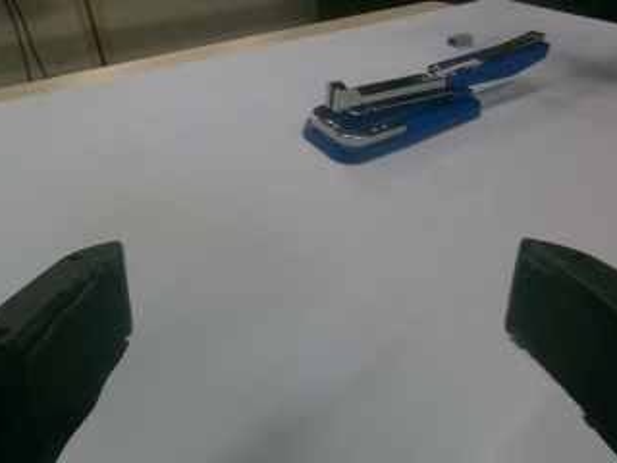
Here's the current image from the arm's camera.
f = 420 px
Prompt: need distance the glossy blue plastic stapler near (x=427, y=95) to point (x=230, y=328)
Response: approximately 21.4 cm

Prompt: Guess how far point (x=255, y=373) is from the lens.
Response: approximately 15.6 cm

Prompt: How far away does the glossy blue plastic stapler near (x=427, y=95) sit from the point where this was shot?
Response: approximately 29.3 cm

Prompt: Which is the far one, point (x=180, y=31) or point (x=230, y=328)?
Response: point (x=180, y=31)

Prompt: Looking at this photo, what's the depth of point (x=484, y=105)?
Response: approximately 33.8 cm

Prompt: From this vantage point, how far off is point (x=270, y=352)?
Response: approximately 16.3 cm

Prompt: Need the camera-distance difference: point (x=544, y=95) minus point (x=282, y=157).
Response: approximately 8.9 cm

